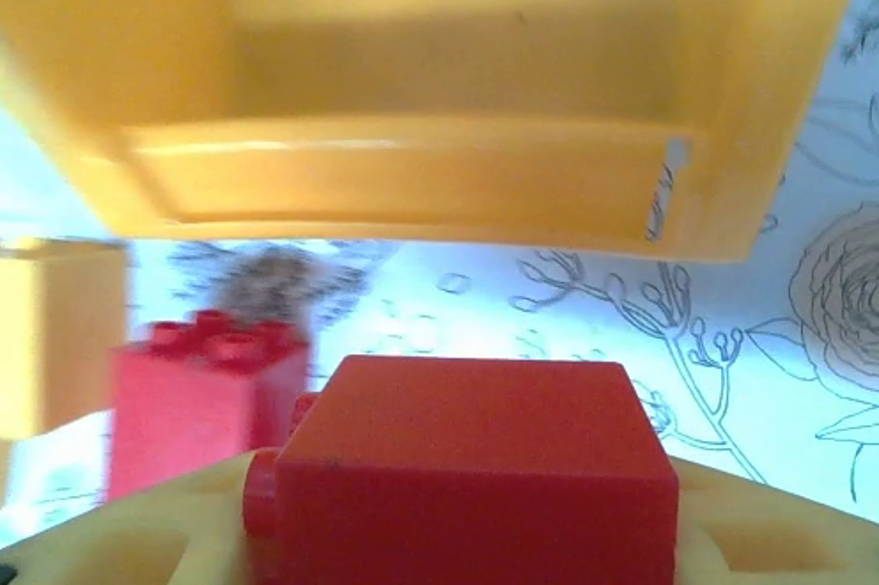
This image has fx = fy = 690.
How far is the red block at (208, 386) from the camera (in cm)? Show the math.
Real size ≈ 4.1 cm
Endpoints: (114, 418), (309, 353)
Apparent size = √((309 − 114)² + (418 − 353)²) = 206 px
Depth = focal length × real size ÷ apparent size = 690 × 4.1 ÷ 206 = 13.7 cm
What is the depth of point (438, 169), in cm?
11.3
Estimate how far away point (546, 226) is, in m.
0.117
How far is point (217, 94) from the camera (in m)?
0.154
